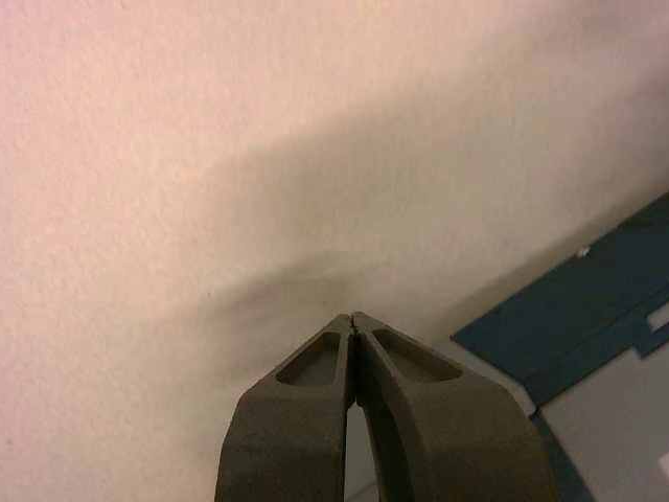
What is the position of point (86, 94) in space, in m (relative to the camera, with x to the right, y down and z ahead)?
(-0.121, -0.076, 0.215)

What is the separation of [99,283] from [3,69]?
4.45 inches

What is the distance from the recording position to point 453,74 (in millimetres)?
225

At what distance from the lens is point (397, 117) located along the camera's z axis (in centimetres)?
22.4

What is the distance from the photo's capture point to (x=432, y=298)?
0.752ft

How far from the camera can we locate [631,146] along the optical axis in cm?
23.1

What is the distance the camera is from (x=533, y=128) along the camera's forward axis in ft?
0.75

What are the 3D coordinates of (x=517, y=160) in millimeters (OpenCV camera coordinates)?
(92, -45, 228)

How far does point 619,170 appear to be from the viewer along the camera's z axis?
231mm

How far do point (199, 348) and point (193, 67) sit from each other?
0.14 meters

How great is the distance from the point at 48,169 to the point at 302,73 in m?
0.13

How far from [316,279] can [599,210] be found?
0.484 feet

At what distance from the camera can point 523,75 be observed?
0.23 meters

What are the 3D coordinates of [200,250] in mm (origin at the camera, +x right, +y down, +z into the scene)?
(-67, 0, 223)

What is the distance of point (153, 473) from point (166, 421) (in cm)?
2.8

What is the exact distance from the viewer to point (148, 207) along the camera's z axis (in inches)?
8.67

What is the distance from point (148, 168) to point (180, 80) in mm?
46

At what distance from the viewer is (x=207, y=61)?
0.714 ft
